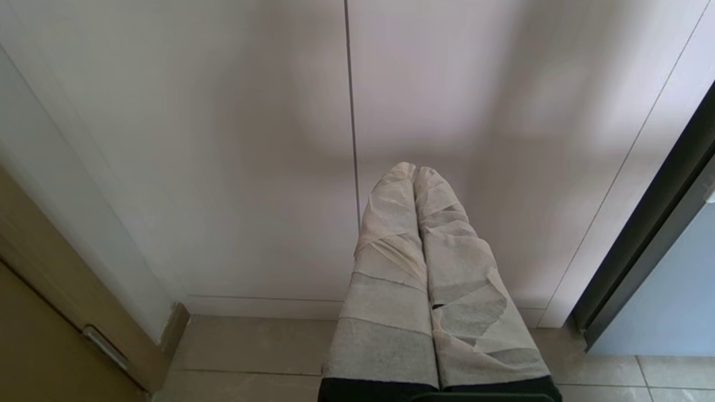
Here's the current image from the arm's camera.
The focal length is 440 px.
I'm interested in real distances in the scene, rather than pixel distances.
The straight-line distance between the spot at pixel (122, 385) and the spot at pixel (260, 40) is 80.9 cm.
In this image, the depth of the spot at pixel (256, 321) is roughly 122.8 cm.
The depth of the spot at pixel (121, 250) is 93.6 cm.
